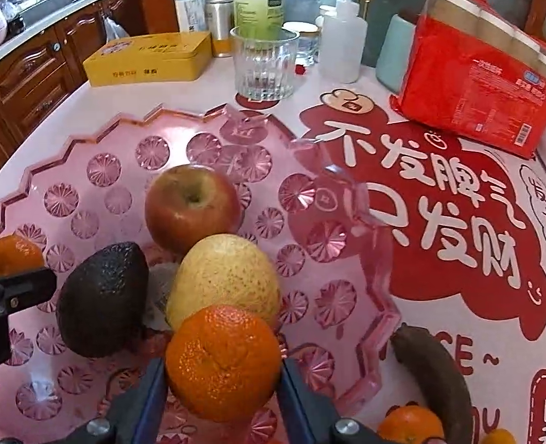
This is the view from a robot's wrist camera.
nearer to lens (the apple at column 191, row 208 / the avocado at column 102, row 297) = the avocado
larger camera distance the point at column 204, row 117 or the point at column 365, row 136 = the point at column 365, row 136
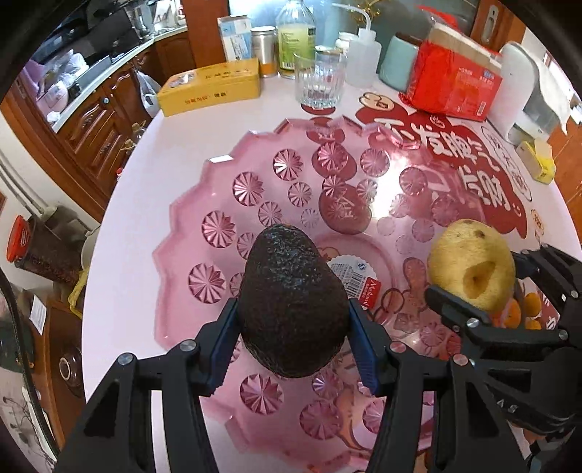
nearer to lens (the point at column 160, row 207 / the dark avocado at column 291, row 302) = the dark avocado at column 291, row 302
larger camera distance the point at column 216, row 411 or the point at column 390, row 249 = the point at column 390, row 249
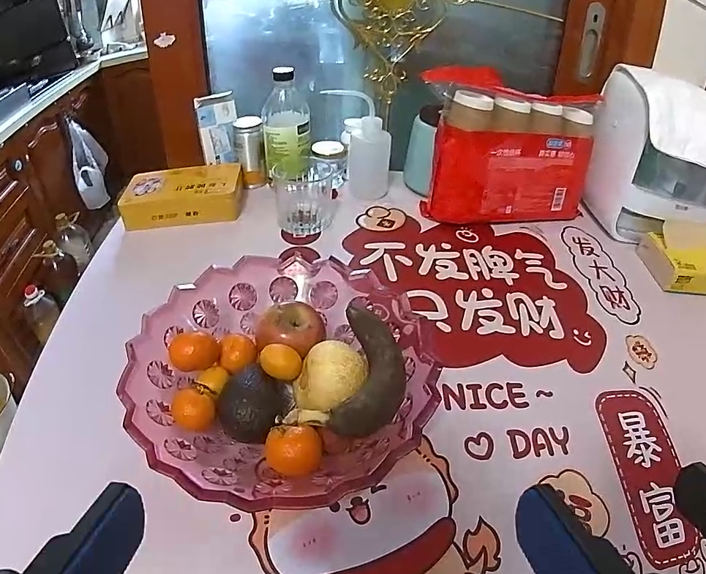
nearer to lens (the dark avocado at column 254, row 403 / the red apple at column 291, row 324) = the dark avocado
larger camera distance the pale pear at column 331, row 374 or the white appliance at column 631, row 158 = the white appliance
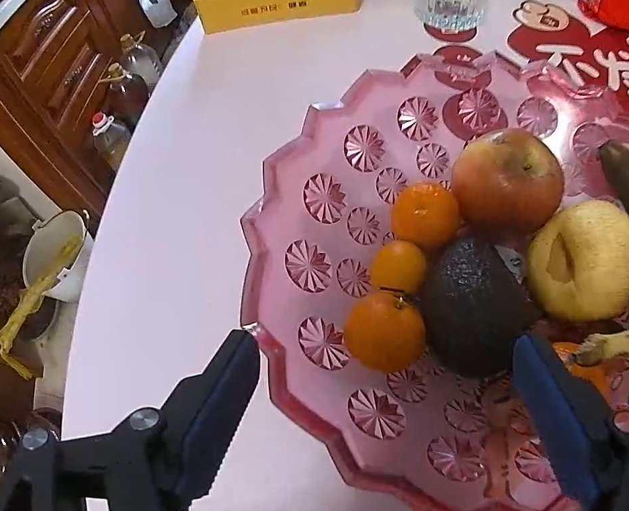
nearer to lens (the apple at column 508, row 181 / the pear at column 585, row 258) = the pear
larger camera distance the avocado at column 474, row 305 or the point at column 486, row 21 = the point at column 486, row 21
